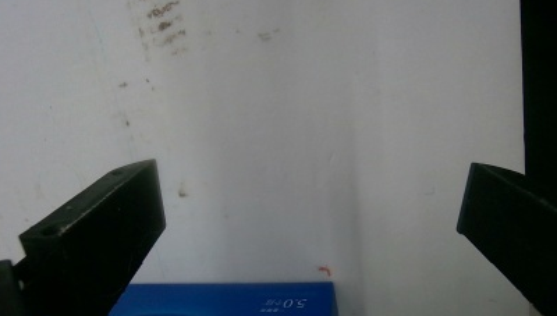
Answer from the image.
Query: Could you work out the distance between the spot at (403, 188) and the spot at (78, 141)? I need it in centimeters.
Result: 28.0
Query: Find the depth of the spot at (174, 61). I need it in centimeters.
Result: 23.9
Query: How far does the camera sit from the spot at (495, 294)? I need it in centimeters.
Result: 22.3
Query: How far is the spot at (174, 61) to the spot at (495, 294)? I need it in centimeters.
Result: 30.3
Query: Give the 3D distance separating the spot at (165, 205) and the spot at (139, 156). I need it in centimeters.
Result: 4.8
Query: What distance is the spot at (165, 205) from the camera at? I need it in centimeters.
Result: 26.7
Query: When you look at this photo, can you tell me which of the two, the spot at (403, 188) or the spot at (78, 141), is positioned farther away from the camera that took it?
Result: spot at (78, 141)
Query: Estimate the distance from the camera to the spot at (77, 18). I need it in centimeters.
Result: 25.0
